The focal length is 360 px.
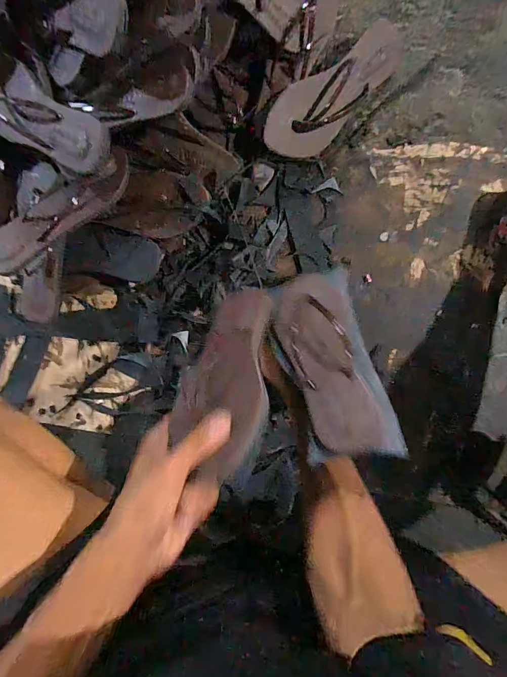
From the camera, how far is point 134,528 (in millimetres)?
291

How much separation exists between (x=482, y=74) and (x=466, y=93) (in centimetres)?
3.6

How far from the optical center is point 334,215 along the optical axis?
575 millimetres

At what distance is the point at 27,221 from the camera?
51.8cm

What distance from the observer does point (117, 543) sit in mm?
288

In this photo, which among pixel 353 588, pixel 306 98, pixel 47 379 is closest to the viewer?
pixel 353 588

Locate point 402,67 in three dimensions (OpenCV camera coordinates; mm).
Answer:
(233, -423, 567)

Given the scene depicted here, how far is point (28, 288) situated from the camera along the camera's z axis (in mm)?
589

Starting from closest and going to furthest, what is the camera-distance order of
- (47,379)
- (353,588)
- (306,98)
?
(353,588)
(306,98)
(47,379)

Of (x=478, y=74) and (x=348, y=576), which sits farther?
(x=478, y=74)

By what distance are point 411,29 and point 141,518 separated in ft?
2.49

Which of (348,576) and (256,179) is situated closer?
(348,576)

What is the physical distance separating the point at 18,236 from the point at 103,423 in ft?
1.04

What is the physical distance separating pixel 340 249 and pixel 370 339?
0.493 feet

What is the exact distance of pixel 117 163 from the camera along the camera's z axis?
49.4cm

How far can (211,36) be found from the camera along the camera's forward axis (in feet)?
1.58

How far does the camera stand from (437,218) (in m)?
0.55

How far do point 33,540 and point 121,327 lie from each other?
34.2 cm

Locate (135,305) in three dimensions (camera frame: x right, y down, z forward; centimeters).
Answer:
(-19.6, -5.4, 60.3)

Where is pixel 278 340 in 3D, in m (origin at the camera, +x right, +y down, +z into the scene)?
(0.029, 0.002, 0.436)

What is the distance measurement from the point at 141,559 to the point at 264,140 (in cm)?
55.4

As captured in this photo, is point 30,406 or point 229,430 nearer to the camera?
point 229,430

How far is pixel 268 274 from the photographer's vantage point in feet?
1.90
